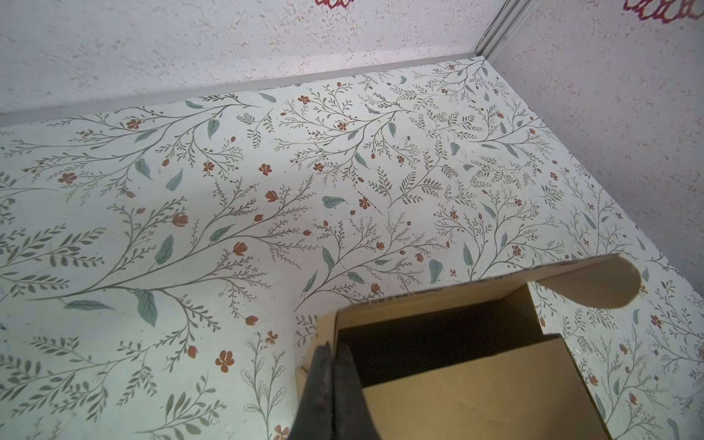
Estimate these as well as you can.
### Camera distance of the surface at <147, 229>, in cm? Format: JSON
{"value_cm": 26.7}

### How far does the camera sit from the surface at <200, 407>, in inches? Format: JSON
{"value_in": 8.5}

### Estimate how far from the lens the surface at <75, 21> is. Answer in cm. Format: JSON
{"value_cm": 27.2}

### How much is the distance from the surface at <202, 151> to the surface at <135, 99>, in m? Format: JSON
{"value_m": 0.123}

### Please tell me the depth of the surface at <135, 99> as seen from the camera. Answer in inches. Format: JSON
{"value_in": 13.1}

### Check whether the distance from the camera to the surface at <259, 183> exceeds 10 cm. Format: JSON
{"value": true}

